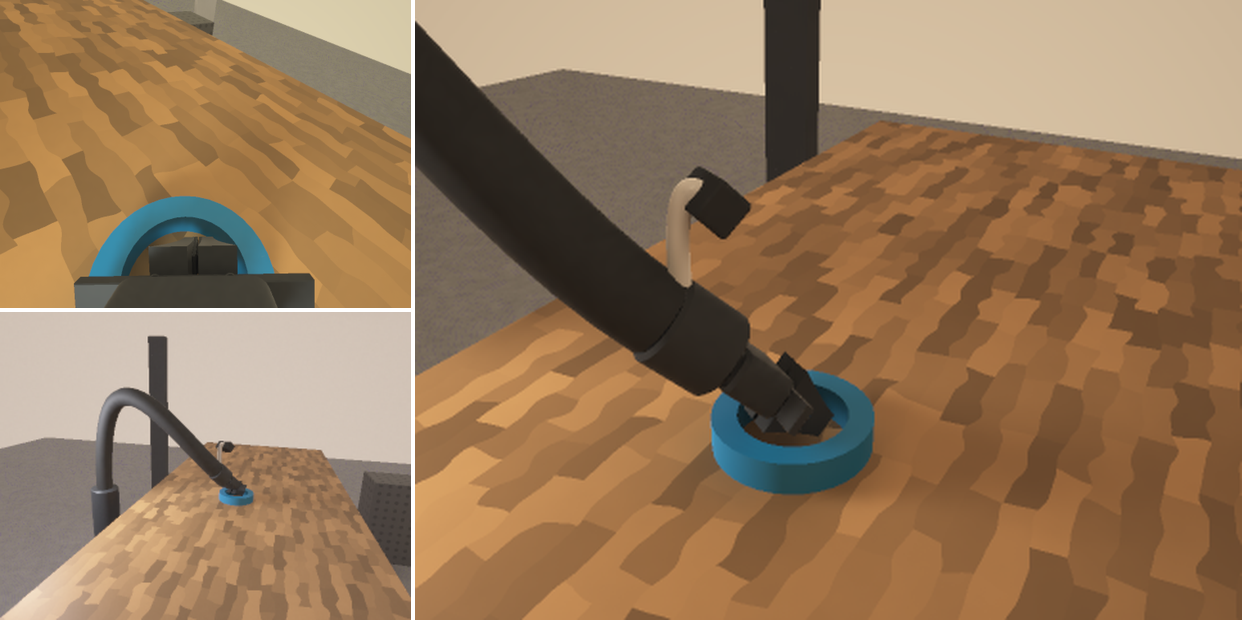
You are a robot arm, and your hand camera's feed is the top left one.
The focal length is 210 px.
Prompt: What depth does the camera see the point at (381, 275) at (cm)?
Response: Roughly 16.9cm from the viewpoint.

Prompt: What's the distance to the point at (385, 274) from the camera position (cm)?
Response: 16.9cm from the camera.

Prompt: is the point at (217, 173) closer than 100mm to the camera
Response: No.

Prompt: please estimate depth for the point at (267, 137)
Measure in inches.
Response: The point at (267, 137) sits about 10.6in away.

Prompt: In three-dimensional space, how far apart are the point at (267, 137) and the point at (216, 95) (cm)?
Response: About 10.6cm, straight-line.

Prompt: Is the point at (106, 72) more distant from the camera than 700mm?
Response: No.

